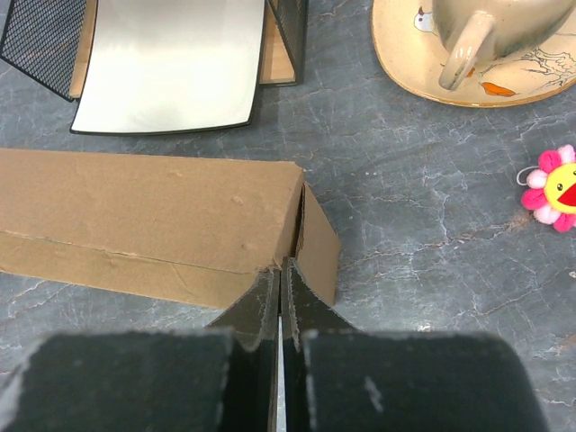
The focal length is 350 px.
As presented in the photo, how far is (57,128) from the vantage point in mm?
443

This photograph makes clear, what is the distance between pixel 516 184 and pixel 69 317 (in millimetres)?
468

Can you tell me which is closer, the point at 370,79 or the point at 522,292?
the point at 522,292

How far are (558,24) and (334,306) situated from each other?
0.279 m

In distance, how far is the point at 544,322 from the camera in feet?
0.911

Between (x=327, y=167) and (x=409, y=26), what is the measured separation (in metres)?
0.159

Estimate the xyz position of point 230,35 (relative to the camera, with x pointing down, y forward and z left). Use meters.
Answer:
(-0.191, 0.369, 0.058)

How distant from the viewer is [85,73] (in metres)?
0.404

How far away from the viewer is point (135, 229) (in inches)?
6.26

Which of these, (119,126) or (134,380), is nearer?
(134,380)

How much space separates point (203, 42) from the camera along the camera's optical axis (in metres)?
0.378

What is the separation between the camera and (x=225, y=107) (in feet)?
1.139

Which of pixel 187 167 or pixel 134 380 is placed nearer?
pixel 134 380

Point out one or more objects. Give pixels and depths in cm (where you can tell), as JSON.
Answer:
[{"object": "beige saucer", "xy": [400, 54], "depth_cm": 33.0}, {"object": "pink flower keyring", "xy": [553, 189]}]

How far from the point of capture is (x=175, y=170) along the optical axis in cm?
17.6

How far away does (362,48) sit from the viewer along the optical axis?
0.359 metres

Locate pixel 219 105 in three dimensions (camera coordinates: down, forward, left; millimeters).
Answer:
(-111, 351, 67)

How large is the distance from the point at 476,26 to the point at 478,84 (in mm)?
77
